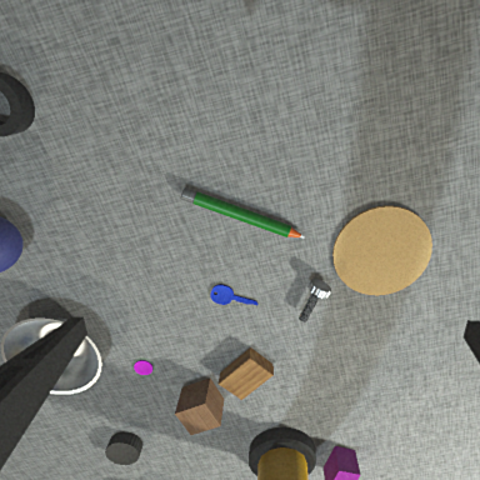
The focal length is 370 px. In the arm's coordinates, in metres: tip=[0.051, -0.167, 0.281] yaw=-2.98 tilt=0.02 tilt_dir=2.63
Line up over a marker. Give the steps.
Marker: pixel (239, 213)
Spot straight below the gripper: (271, 145)
Offset right in the picture ≈ -0.030 m
Offset up in the picture ≈ -0.061 m
Picture right, in the arm's axes = (cos(yaw), sin(yaw)) = (cos(-2.98), sin(-2.98)) = (-0.987, -0.161)
Picture up, in the arm's axes = (-sin(yaw), cos(yaw)) = (0.161, -0.987)
Move = offset right × picture right + offset up × picture up = -0.030 × (-0.987, -0.161) + (-0.061) × (0.161, -0.987) = (0.020, 0.065) m
Target = tip + move = (0.051, -0.167) + (0.020, 0.065) = (0.071, -0.102) m
Length of the move = √(0.020² + 0.065²) = 0.068 m
Lined up already (within 0.02 m)? 0.068 ≥ 0.02, so no
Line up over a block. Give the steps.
Block: pixel (246, 374)
Spot straight below the gripper: (271, 145)
Offset right in the picture ≈ -0.028 m
Offset up in the picture ≈ -0.254 m
Picture right, in the arm's axes = (cos(yaw), sin(yaw)) = (cos(-2.98), sin(-2.98)) = (-0.987, -0.161)
Picture up, in the arm's axes = (-sin(yaw), cos(yaw)) = (0.161, -0.987)
Move = offset right × picture right + offset up × picture up = -0.028 × (-0.987, -0.161) + (-0.254) × (0.161, -0.987) = (-0.013, 0.255) m
Target = tip + move = (0.051, -0.167) + (-0.013, 0.255) = (0.038, 0.088) m
Length of the move = √((-0.013)² + 0.255²) = 0.255 m
Lined up already (within 0.02 m)? 0.255 ≥ 0.02, so no
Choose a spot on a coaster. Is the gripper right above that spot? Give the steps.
Coaster: pixel (381, 250)
Spot straight below the gripper: (271, 145)
Offset right in the picture ≈ 0.113 m
Offset up in the picture ≈ -0.104 m
Picture right, in the arm's axes = (cos(yaw), sin(yaw)) = (cos(-2.98), sin(-2.98)) = (-0.987, -0.161)
Picture up, in the arm's axes = (-sin(yaw), cos(yaw)) = (0.161, -0.987)
Move = offset right × picture right + offset up × picture up = 0.113 × (-0.987, -0.161) + (-0.104) × (0.161, -0.987) = (-0.128, 0.084) m
Target = tip + move = (0.051, -0.167) + (-0.128, 0.084) = (-0.077, -0.083) m
Length of the move = √((-0.128)² + 0.084²) = 0.153 m
Lined up (within 0.02 m)? 0.153 ≥ 0.02, so no
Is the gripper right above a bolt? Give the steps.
Bolt: pixel (318, 291)
Spot straight below the gripper: (271, 145)
Offset right in the picture ≈ 0.047 m
Offset up in the picture ≈ -0.141 m
Picture right, in the arm's axes = (cos(yaw), sin(yaw)) = (cos(-2.98), sin(-2.98)) = (-0.987, -0.161)
Picture up, in the arm's axes = (-sin(yaw), cos(yaw)) = (0.161, -0.987)
Move = offset right × picture right + offset up × picture up = 0.047 × (-0.987, -0.161) + (-0.141) × (0.161, -0.987) = (-0.069, 0.132) m
Target = tip + move = (0.051, -0.167) + (-0.069, 0.132) = (-0.018, -0.035) m
Length of the move = √((-0.069)² + 0.132²) = 0.149 m
Lined up (within 0.02 m)? 0.149 ≥ 0.02, so no
